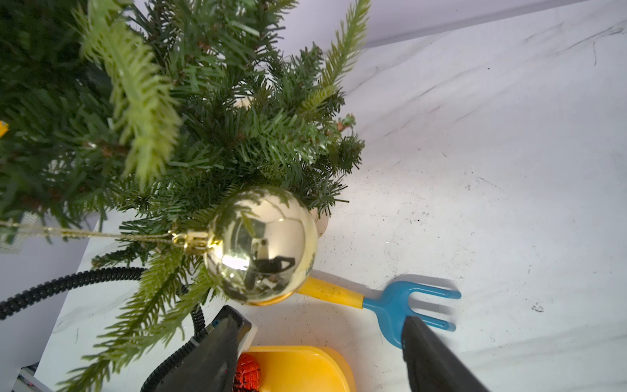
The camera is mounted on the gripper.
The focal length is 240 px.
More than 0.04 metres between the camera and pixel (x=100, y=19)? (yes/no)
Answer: Yes
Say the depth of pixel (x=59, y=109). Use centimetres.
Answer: 11.0 centimetres
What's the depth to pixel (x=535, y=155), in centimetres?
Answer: 30.2 centimetres
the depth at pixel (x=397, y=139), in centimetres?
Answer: 38.4 centimetres
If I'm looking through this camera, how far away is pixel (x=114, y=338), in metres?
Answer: 0.129 metres
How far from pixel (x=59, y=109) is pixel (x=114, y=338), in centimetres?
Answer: 11.0 centimetres
